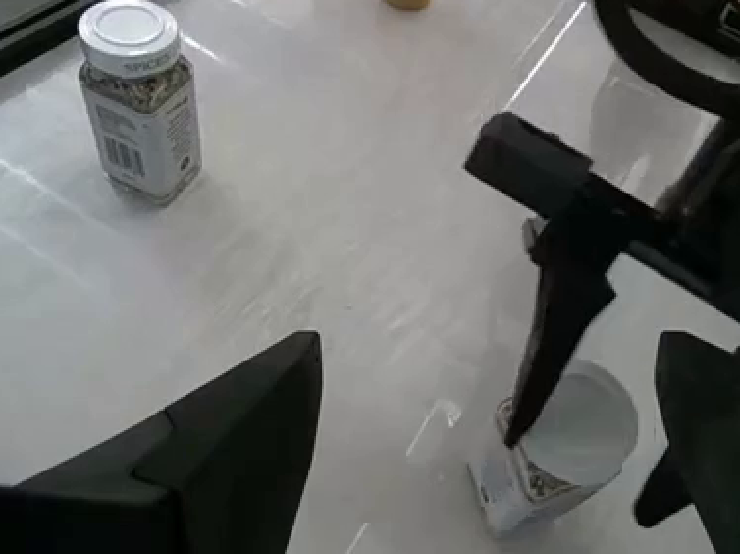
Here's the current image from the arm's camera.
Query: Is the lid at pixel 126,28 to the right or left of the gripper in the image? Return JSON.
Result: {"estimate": "left"}
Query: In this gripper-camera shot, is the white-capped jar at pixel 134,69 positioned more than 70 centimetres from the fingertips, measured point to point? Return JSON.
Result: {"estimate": false}
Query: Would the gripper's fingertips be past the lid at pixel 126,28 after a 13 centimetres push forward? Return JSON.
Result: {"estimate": false}
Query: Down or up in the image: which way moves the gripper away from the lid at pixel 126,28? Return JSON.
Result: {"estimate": "down"}
